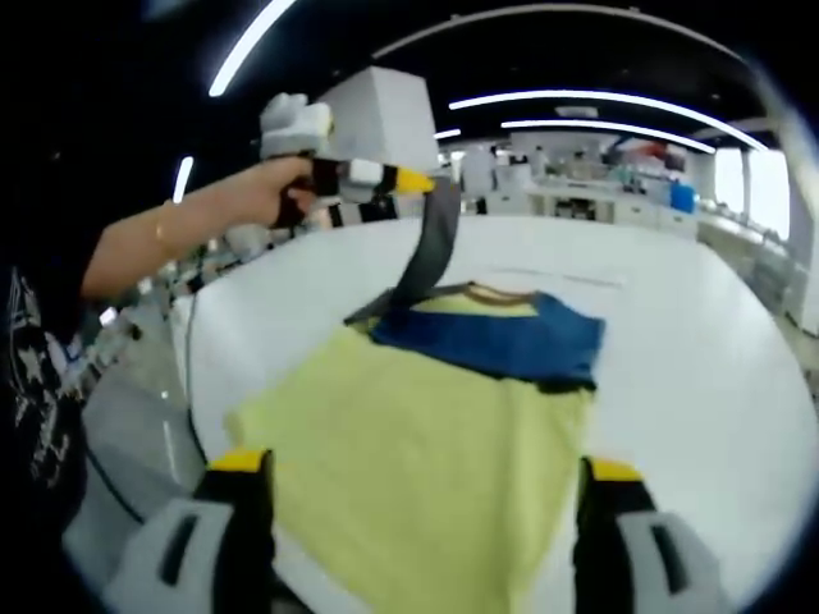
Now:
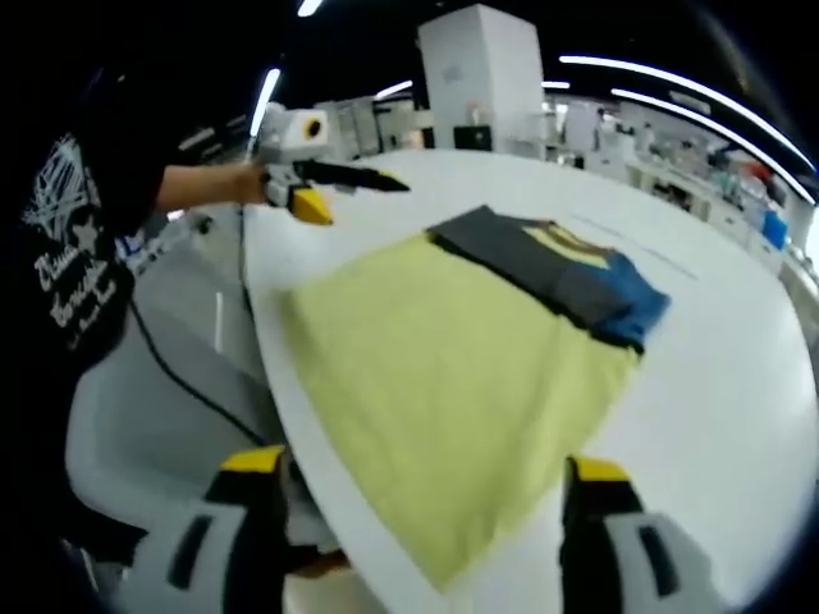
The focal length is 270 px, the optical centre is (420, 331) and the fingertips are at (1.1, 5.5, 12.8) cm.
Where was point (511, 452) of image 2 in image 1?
[497, 528]
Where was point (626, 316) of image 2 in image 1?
[568, 357]
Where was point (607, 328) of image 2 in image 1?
[552, 376]
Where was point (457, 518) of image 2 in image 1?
[468, 601]
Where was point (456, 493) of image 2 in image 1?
[458, 581]
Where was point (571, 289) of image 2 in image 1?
[507, 349]
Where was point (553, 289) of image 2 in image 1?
[489, 355]
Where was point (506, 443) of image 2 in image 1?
[489, 525]
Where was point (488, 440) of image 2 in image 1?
[471, 526]
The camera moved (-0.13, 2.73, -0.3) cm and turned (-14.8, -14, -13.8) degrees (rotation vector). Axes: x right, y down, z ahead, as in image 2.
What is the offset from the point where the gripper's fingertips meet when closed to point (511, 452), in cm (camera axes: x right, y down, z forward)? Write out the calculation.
Same point in image 1: (497, 528)
Lens distortion: too large to triangulate
Depth by eye ~ 16.2 cm
Right of the camera ~ 6.1 cm
Down from the camera ~ 8.2 cm
From the fingertips = (right, down, depth) - fingertips = (6.1, 8.2, 16.2) - (1.1, 5.5, 12.8) = (5.0, 2.7, 3.4) cm
Is that point where the fingertips would close? no
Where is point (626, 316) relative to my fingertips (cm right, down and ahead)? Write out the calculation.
Same point in image 1: (568, 357)
Lens distortion: too large to triangulate
Depth by eye ~ 22.3 cm
Right of the camera ~ 21.6 cm
Down from the camera ~ -1.6 cm
From the fingertips = (right, down, depth) - fingertips = (21.6, -1.6, 22.3) - (1.1, 5.5, 12.8) = (20.5, -7.1, 9.5) cm
Is that point where the fingertips would close? no
